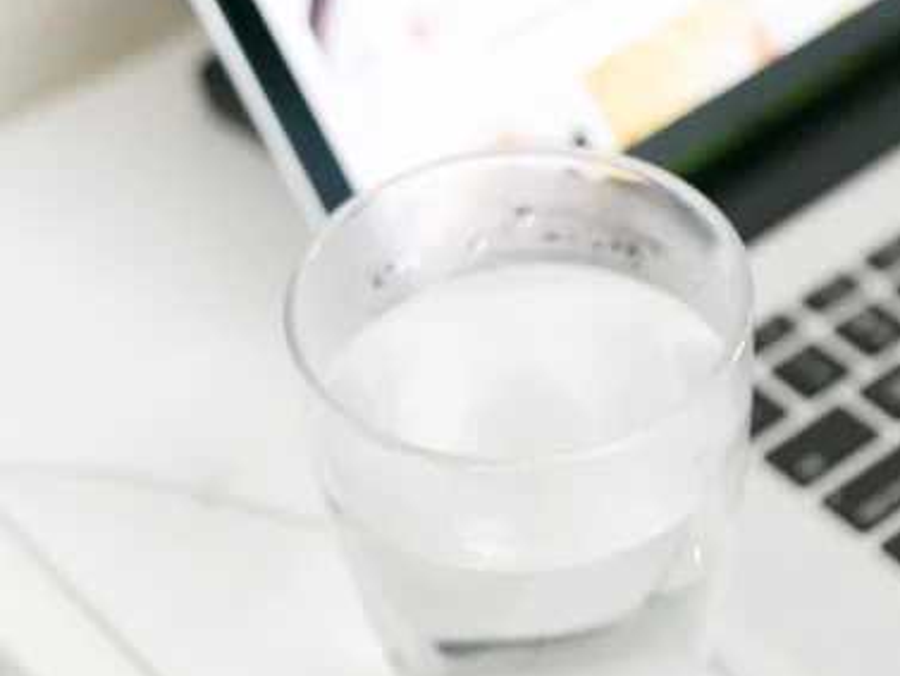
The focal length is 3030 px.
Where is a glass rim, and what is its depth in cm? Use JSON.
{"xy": [557, 455], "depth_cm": 54.9}
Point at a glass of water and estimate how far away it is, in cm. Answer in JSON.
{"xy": [535, 450], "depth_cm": 60.0}
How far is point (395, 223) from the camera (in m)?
0.614
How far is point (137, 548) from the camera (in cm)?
65.4
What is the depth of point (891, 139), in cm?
73.3
